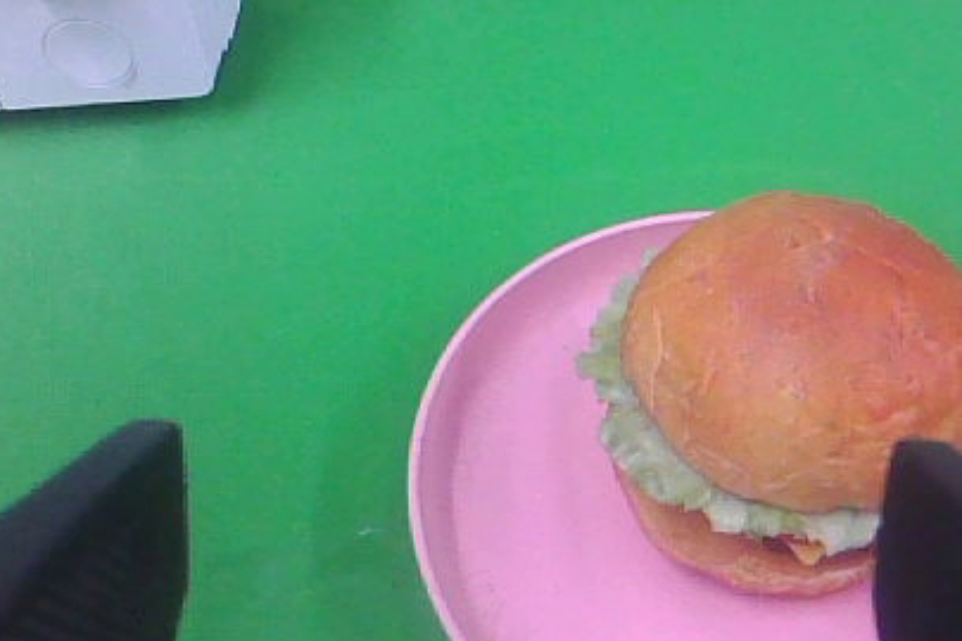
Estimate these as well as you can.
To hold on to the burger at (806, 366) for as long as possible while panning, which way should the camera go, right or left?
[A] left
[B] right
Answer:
B
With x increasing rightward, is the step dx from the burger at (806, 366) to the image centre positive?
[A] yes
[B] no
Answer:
B
